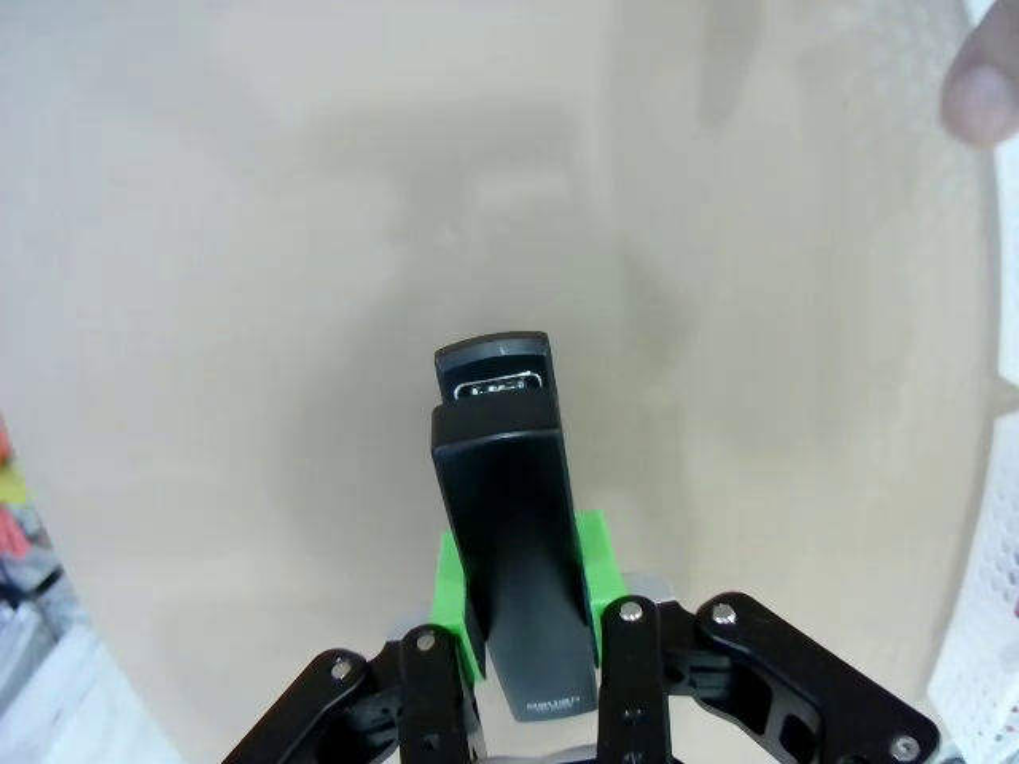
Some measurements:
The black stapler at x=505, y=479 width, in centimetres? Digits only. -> 2.6
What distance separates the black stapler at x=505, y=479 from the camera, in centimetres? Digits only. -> 11.7
